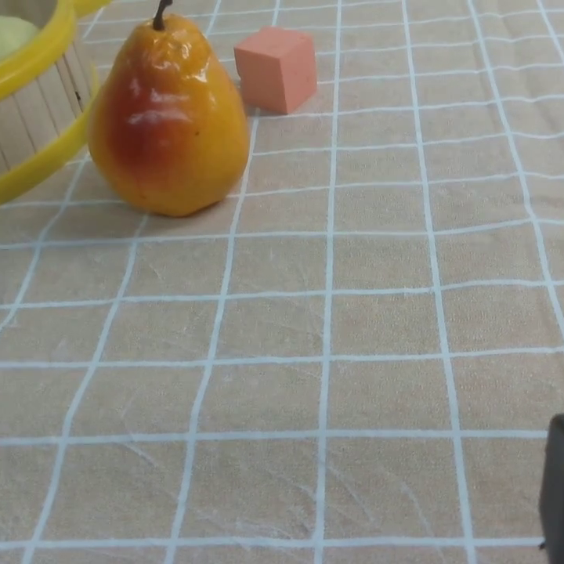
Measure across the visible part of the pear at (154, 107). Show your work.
Real span ≈ 8.5 cm
Edges: (119, 51), (215, 203)
Span in the image = √((215 - 119)² + (203 - 51)²) = 180 px
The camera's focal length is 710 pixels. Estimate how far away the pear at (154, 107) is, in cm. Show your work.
Distance = focal length × real span / span in the image = 710 × 8.5 / 180 = 33.5 cm
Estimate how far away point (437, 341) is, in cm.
28.9
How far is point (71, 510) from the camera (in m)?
0.25
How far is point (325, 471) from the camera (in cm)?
25.3
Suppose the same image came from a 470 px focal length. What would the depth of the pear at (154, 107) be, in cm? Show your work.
Distance = focal length × real span / span in the image = 470 × 8.5 / 180 = 22.2 cm
